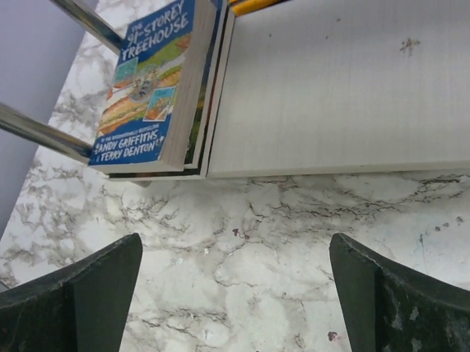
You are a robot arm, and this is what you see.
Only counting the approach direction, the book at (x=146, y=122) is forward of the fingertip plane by twenty centimetres.
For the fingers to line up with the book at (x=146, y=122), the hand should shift ten centimetres to the left.
